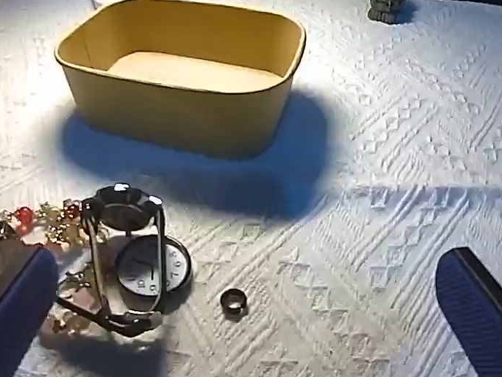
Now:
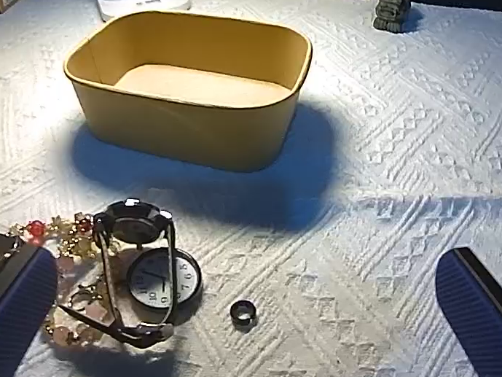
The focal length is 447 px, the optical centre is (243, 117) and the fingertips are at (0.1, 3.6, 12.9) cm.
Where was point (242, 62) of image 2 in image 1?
[235, 49]
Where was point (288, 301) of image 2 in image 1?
[279, 290]
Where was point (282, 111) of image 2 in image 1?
[275, 98]
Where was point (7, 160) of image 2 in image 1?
out of view
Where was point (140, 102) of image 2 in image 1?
[132, 87]
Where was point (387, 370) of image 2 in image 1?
[382, 362]
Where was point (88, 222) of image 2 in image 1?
[77, 208]
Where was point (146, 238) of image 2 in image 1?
[135, 225]
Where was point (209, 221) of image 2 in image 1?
[200, 208]
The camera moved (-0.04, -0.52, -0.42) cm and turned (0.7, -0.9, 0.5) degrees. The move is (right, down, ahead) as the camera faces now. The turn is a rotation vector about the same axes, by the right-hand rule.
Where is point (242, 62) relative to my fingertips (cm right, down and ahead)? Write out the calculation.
Same point in image 1: (235, 49)
Lens distortion: small
With the camera's turn undone = (235, 49) rotated by (-0.7, 0.9, -0.5) degrees = (241, 55)
Disparity in y = 55 − 62 = -7 px, too small to triangulate
Depth by eye ≈ 36.2 cm
Right of the camera = (x − centre x) × depth ÷ focal length = (242 − 243) × 36.2 ÷ 447 = -0.1 cm
Down from the camera = (y − centre y) × depth ÷ focal length = (62 − 117) × 36.2 ÷ 447 = -4.5 cm
From the fingertips = (right, down, depth) − fingertips = (-0.1, -4.5, 36.2) − (0.1, 3.6, 12.9) = (-0.2, -8.1, 23.3) cm
Between the fingers? no
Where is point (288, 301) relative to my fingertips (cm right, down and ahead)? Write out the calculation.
Same point in image 1: (279, 290)
Lens distortion: too large to triangulate
Depth by eye ≈ 21.3 cm
Right of the camera ≈ 2.3 cm
Down from the camera ≈ 9.4 cm
From the fingertips = (right, down, depth) − fingertips = (2.3, 9.4, 21.3) − (0.1, 3.6, 12.9) = (2.2, 5.8, 8.4) cm
Between the fingers? no
